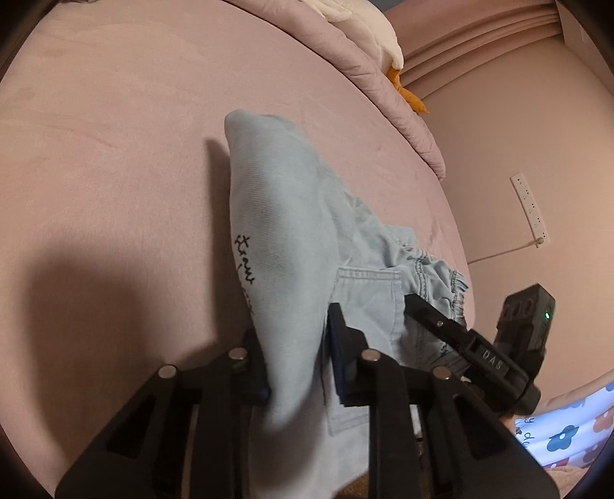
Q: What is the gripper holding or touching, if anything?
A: A light blue garment
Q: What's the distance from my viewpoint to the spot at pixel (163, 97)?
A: 4.5 inches
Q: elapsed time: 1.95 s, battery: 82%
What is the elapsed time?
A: 1.95 s
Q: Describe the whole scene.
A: A black gripper is at a piece of light blue clothing with a pocket and some dark lettering, over a pink fabric surface that looks like a bed. A plain wall with a white power strip or outlet panel and a cable is on the right. Some floral fabric shows at the lower right.
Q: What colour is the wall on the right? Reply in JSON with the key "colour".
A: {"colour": "beige"}
